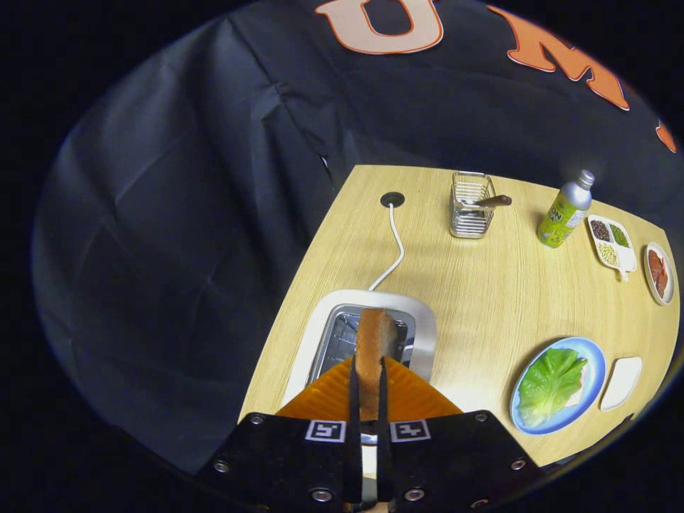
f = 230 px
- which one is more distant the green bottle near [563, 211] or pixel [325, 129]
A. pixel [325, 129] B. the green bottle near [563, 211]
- A
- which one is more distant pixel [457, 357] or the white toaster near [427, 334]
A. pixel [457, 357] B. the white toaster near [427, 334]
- A
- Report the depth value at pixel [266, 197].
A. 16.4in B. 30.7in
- B
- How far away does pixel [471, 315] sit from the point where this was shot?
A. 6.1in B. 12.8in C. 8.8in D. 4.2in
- B
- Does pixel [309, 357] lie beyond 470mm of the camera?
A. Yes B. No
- B
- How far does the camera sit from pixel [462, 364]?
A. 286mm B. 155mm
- A
